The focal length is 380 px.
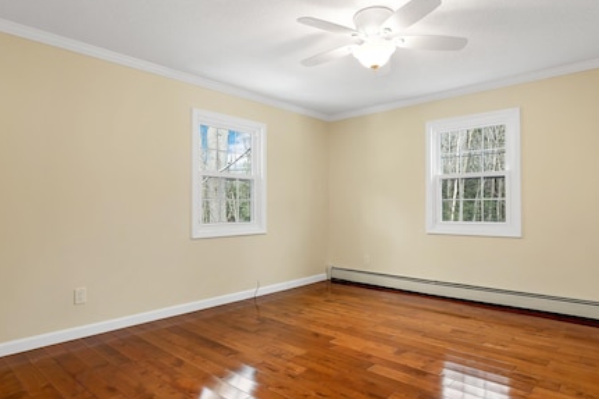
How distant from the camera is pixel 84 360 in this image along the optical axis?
2830 millimetres

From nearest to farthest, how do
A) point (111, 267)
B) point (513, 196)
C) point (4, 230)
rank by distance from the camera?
1. point (4, 230)
2. point (111, 267)
3. point (513, 196)

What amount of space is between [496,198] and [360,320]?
84.4 inches

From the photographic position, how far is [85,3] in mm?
2724

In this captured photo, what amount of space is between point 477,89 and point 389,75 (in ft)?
3.77

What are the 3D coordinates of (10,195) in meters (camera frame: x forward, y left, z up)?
(2.98, 2.21, 0.03)

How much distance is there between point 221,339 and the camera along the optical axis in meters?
3.24

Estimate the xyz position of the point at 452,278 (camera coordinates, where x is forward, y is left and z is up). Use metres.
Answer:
(4.59, -1.86, -0.97)

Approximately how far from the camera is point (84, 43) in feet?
11.0

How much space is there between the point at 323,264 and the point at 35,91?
13.5ft

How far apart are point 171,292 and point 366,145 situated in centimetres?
323

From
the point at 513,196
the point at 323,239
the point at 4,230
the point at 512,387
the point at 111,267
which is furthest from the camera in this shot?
the point at 323,239

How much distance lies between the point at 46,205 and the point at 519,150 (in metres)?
4.60

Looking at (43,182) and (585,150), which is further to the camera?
(585,150)

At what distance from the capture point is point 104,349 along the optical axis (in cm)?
305

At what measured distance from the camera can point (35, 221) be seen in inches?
122

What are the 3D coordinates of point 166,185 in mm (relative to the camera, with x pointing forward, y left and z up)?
(3934, 1354, 137)

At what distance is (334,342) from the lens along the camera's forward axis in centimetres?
317

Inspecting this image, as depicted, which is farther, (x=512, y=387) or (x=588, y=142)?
(x=588, y=142)

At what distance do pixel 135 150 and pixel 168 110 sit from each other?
0.57m

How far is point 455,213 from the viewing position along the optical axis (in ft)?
15.4

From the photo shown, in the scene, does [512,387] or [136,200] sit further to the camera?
[136,200]

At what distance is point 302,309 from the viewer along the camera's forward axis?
4210mm
